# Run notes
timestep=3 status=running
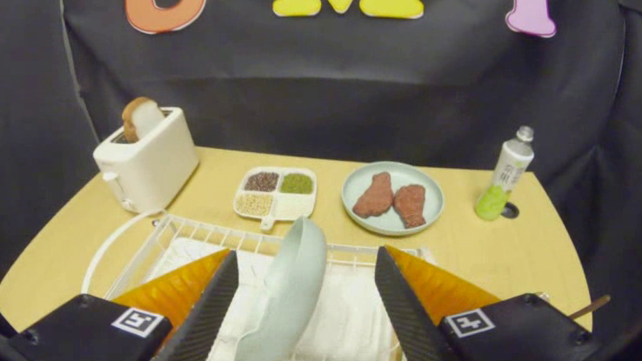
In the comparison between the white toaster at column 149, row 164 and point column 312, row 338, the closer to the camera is point column 312, row 338.
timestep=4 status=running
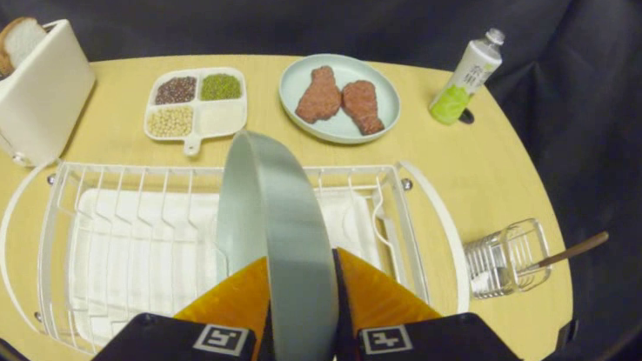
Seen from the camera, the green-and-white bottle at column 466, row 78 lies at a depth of 38.1 centimeters.
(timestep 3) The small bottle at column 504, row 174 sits 42.7 centimeters from the camera.
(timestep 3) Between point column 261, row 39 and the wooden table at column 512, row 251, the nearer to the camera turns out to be the wooden table at column 512, row 251.
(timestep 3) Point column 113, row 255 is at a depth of 38.8 centimeters.
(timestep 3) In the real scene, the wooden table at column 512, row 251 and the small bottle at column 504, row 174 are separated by 16.9 centimeters, point to point.
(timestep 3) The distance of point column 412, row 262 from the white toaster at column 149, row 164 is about 48.3 centimeters.
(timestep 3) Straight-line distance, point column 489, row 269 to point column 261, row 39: 73.0 centimeters.
